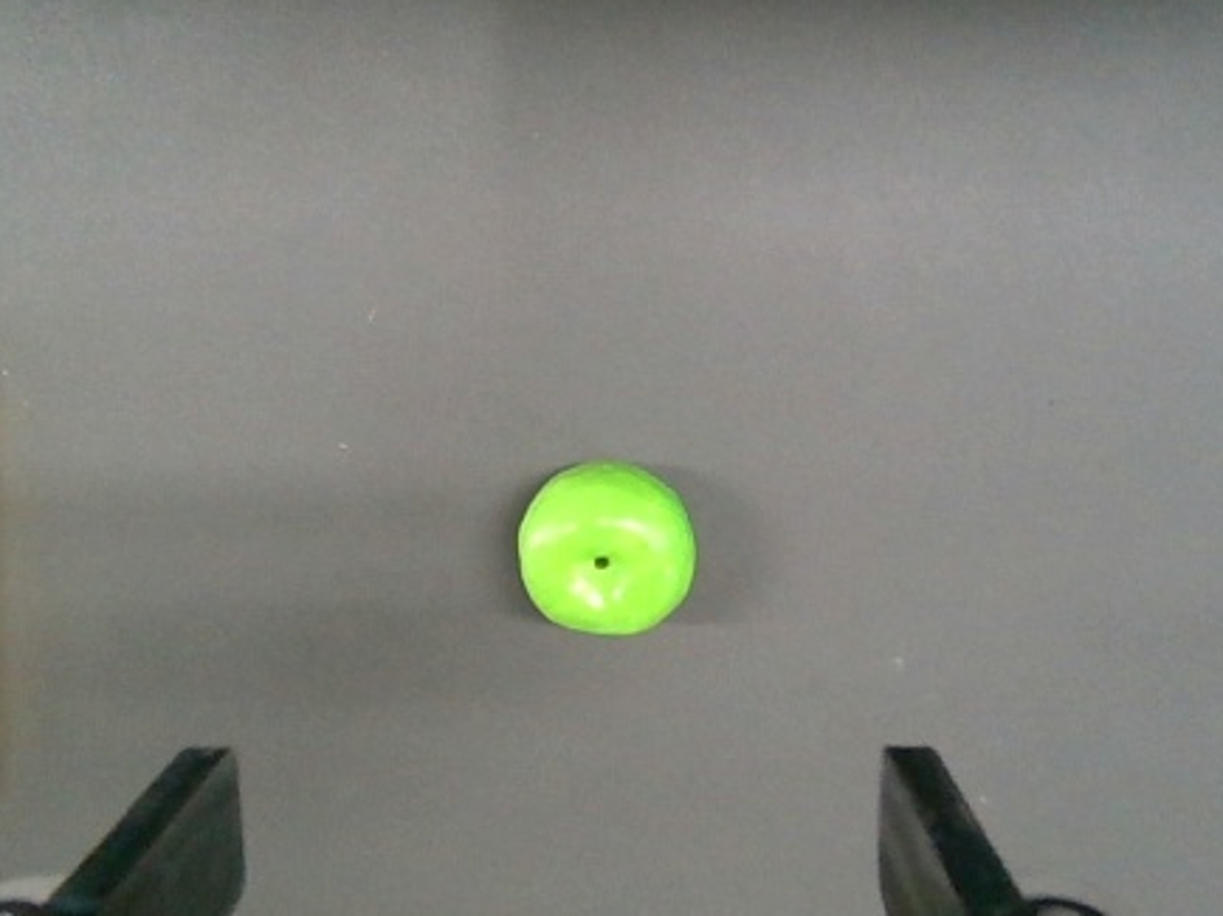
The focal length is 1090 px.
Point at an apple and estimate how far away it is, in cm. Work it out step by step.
Pixel: (607, 539)
Endpoints: (519, 549), (694, 549)
Size in the image = 694 - 519 = 175 px
Real size ≈ 7.6 cm
Distance = focal length * real size / size in the image = 1090 * 7.6 / 175 = 47.3 cm
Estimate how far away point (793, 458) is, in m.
0.527
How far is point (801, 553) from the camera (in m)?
0.535
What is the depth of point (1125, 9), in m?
0.494
